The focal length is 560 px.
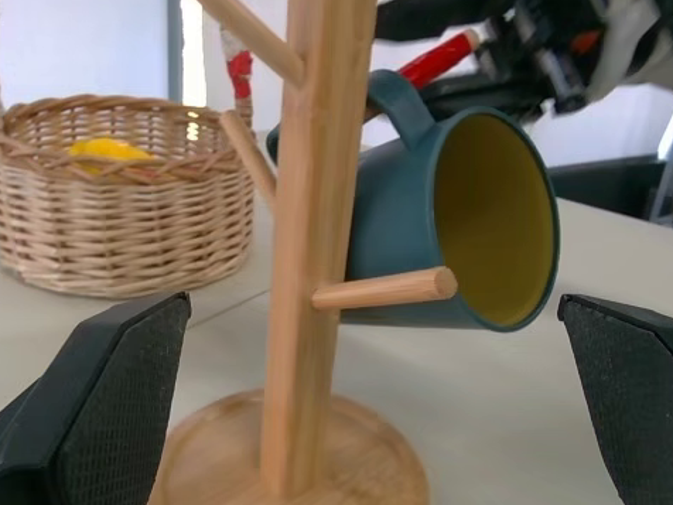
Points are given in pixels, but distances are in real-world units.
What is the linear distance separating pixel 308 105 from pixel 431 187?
4.7 cm

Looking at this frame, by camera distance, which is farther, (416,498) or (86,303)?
(86,303)

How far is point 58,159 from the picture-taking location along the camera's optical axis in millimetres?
346

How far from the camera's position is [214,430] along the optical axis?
0.269 meters

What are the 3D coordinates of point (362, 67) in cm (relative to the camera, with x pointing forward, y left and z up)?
(17.1, -0.8, 5.6)

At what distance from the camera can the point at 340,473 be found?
0.831ft

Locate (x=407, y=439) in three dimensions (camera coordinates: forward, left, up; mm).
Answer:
(290, -37, -98)

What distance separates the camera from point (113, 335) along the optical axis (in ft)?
0.239

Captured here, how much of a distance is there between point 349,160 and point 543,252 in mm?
94

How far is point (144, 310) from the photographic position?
84 mm

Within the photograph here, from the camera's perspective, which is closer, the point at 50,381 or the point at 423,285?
the point at 50,381

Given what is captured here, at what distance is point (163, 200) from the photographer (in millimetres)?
366

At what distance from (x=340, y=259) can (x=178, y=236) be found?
21.9cm

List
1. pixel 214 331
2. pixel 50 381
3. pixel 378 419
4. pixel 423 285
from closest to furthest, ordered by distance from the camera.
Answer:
pixel 50 381
pixel 423 285
pixel 378 419
pixel 214 331

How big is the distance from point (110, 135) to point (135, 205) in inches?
6.59

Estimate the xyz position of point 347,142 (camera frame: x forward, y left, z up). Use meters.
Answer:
(0.178, -0.003, 0.035)

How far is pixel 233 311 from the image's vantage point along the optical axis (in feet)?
1.290

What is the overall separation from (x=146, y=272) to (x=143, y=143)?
0.178m

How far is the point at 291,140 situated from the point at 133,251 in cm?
23.5

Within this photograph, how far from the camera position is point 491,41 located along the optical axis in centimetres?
26.0

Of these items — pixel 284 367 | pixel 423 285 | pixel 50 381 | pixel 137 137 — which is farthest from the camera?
pixel 137 137

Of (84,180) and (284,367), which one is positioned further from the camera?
(84,180)

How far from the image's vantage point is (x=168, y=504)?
229 mm
